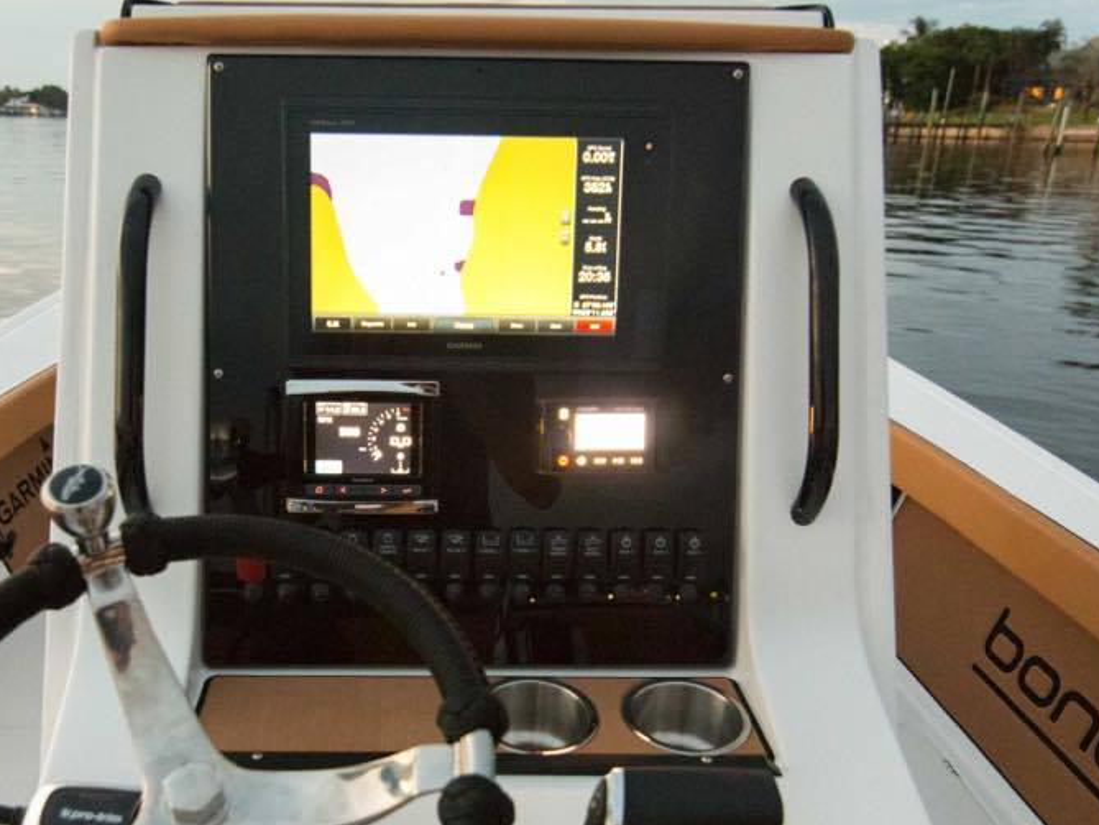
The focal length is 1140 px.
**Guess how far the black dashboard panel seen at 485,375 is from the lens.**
About 1081 mm.

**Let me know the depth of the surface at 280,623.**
About 1110 mm.

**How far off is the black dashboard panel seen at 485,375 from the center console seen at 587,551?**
About 192 mm.

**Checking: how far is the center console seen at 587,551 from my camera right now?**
About 1092 mm.

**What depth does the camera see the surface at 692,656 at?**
About 1112 mm.

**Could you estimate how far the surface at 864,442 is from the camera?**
About 1062 mm.

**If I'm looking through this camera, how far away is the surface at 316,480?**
About 1091 mm.

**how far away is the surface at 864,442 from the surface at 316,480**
About 514 mm.

